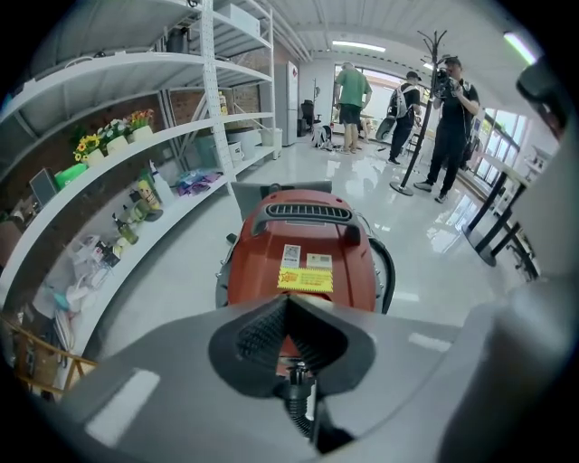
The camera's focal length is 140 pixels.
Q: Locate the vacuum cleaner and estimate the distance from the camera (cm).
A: <304, 259>, 15 centimetres
